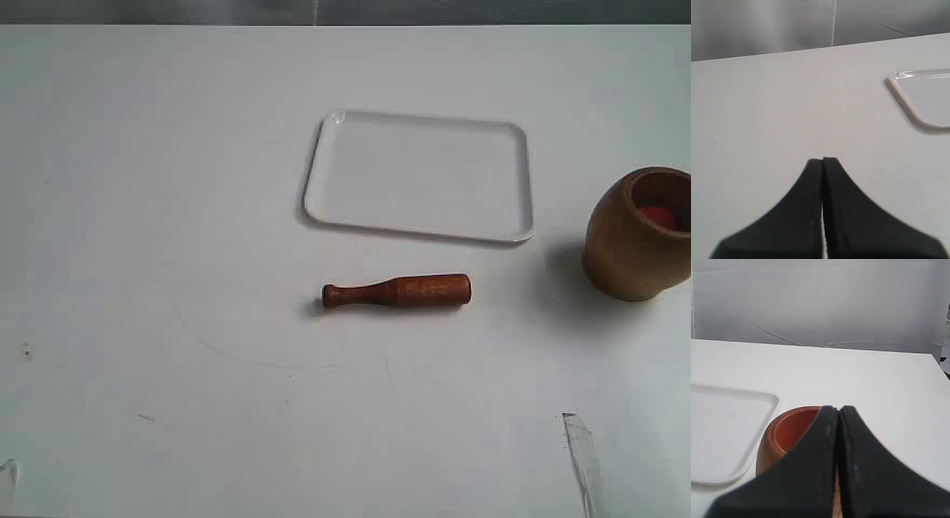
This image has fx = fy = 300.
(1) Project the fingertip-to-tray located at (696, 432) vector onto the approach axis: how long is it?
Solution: 26.0 centimetres
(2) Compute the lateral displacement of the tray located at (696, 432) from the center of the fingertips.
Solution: 18.9 centimetres to the left
